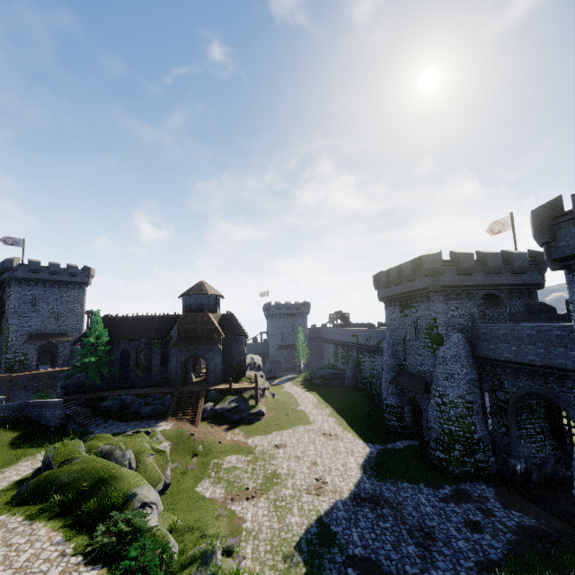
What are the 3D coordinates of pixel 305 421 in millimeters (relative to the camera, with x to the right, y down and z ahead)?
(2017, 15461, 33094)

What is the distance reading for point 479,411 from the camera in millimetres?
22359

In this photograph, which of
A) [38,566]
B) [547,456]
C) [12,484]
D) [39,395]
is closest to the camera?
[38,566]

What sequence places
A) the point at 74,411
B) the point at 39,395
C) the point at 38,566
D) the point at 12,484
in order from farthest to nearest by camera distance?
1. the point at 39,395
2. the point at 74,411
3. the point at 12,484
4. the point at 38,566

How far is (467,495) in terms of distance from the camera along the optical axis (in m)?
18.9

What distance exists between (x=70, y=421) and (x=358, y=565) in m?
28.6

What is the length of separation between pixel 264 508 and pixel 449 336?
18.7 m

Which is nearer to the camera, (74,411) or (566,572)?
(566,572)

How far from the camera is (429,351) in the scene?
25.5 meters

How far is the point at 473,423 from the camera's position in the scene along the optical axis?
71.6ft

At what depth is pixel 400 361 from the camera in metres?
30.5

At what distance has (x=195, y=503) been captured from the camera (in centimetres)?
1834

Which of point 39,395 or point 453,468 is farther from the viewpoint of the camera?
point 39,395

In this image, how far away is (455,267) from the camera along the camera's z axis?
2439 cm

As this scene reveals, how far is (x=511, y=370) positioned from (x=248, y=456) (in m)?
21.8

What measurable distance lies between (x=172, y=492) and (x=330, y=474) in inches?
438

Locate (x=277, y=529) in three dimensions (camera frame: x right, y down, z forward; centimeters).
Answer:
(-57, 1330, 1580)

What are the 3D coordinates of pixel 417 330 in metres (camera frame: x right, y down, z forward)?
(12.25, 4.03, 27.12)

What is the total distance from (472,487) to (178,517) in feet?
63.4

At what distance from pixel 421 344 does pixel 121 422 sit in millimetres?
30245

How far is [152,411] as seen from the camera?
98.9 feet

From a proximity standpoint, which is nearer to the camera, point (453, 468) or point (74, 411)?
point (453, 468)

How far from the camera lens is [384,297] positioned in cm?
3275
